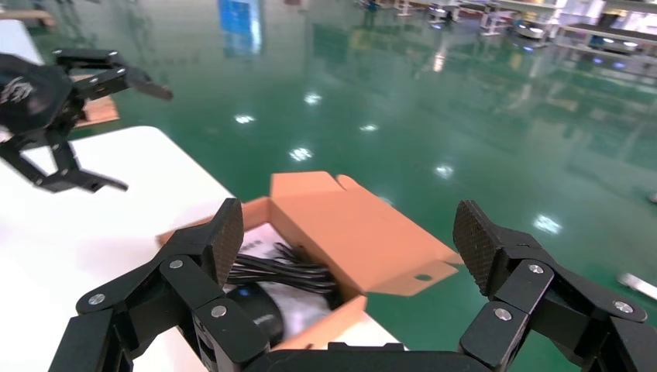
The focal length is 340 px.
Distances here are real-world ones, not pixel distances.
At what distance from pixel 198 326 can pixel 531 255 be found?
10.0 centimetres

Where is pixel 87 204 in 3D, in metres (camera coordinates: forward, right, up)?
(0.572, -0.416, -0.025)

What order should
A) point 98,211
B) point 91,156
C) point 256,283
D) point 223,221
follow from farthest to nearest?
point 91,156
point 98,211
point 256,283
point 223,221

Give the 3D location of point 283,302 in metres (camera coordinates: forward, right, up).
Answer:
(0.436, -0.062, -0.146)

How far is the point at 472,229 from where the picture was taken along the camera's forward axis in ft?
0.434

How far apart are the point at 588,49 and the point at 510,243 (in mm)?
5530

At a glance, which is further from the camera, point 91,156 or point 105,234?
point 91,156

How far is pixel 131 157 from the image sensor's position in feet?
2.334

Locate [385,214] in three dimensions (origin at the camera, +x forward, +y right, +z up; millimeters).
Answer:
(617, 100, -45)

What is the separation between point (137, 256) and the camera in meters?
0.496

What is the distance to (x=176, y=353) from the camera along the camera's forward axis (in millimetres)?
390

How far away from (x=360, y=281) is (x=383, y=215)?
200mm

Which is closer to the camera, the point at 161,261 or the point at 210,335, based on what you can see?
the point at 210,335

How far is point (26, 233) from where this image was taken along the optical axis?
499mm

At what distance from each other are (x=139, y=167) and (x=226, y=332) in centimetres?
71.4

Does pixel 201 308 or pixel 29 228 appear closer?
pixel 201 308

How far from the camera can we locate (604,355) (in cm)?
8.1

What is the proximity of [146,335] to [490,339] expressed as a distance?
0.293 feet

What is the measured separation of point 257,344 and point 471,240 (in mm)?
95

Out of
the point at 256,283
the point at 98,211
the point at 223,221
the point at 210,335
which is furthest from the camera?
the point at 98,211

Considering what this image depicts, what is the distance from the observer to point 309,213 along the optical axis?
53.3 centimetres

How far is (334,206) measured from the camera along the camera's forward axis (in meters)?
0.578

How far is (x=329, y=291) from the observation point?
449 millimetres
